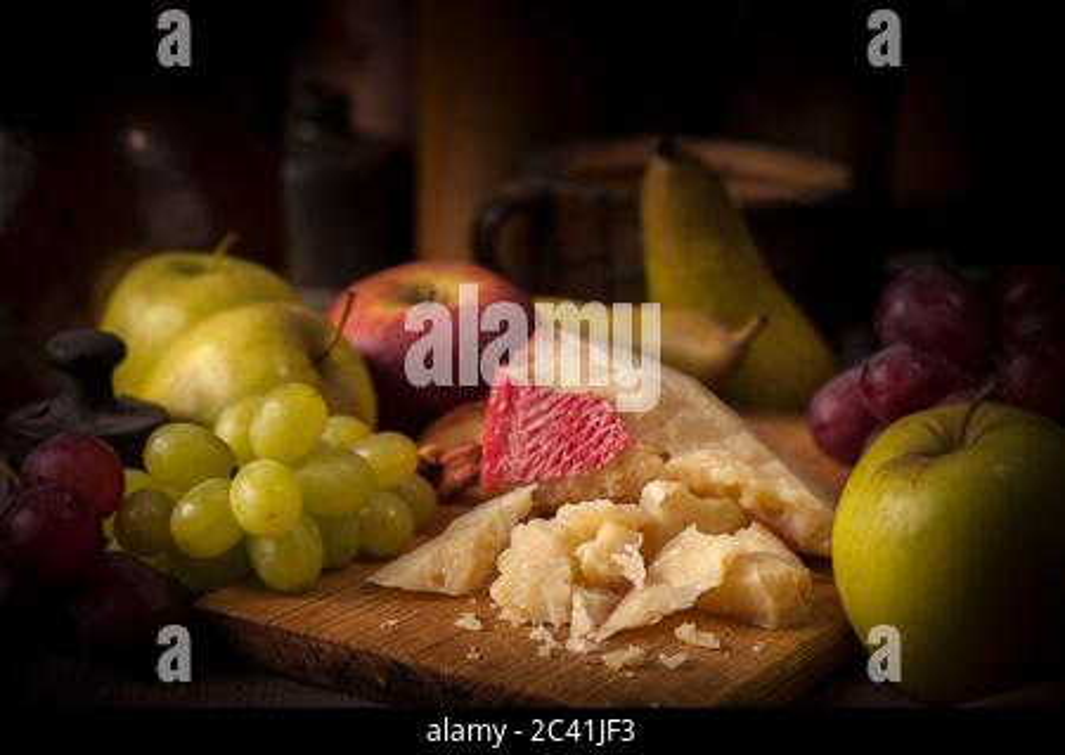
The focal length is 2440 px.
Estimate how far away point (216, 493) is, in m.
0.748
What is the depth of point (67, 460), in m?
0.735
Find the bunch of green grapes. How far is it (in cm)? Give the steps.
Pixel: (273, 495)
Opposite edges: (117, 512), (427, 481)
Size in pixels = sqrt((427 - 117)**2 + (512 - 481)**2) = 312 px
Real size ~ 9.8 cm
Distance from the camera = focal length * real size / size in pixels = 2440 * 9.8 / 312 = 76.6 cm
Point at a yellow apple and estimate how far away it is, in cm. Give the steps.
Pixel: (259, 363)
Opposite edges: (147, 375), (360, 360)
Size in pixels = sqrt((360 - 147)**2 + (375 - 360)**2) = 214 px
Real size ~ 7.5 cm
Distance from the camera = focal length * real size / size in pixels = 2440 * 7.5 / 214 = 85.5 cm
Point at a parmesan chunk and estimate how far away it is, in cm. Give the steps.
Pixel: (460, 550)
Opposite edges: (382, 585), (531, 502)
Size in pixels = sqrt((531 - 382)**2 + (585 - 502)**2) = 171 px
Real size ~ 5.4 cm
Distance from the camera = focal length * real size / size in pixels = 2440 * 5.4 / 171 = 77.1 cm
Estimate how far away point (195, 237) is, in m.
0.982
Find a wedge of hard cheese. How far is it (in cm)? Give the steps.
Pixel: (637, 441)
Opposite edges: (491, 396), (829, 502)
Size in pixels = sqrt((829 - 491)**2 + (502 - 396)**2) = 354 px
Real size ~ 11.8 cm
Distance from the camera = focal length * real size / size in pixels = 2440 * 11.8 / 354 = 81.3 cm
